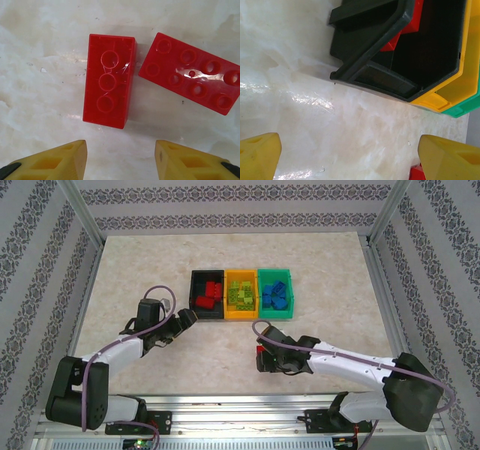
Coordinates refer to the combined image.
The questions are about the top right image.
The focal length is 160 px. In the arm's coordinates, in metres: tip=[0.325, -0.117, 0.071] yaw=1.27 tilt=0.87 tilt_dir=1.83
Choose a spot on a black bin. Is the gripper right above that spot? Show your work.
Black bin: at (383, 41)
Spot straight below the gripper: (300, 122)
Gap right in the picture ≈ 0.019 m
Gap up in the picture ≈ 0.059 m
Picture right, in the arm's axes = (cos(yaw), sin(yaw)) = (cos(1.27), sin(1.27)) = (0.296, 0.955)
Picture up, in the arm's axes = (-sin(yaw), cos(yaw)) = (-0.955, 0.296)
Move = gap right × picture right + gap up × picture up = 0.019 × (0.296, 0.955) + 0.059 × (-0.955, 0.296) = (-0.051, 0.036) m
Goal = tip + move = (0.325, -0.117) + (-0.051, 0.036) = (0.274, -0.081) m
Length of the move = √((-0.051)² + 0.036²) = 0.062 m
Lined up (within 0.02 m)? 0.062 ≥ 0.02, so no
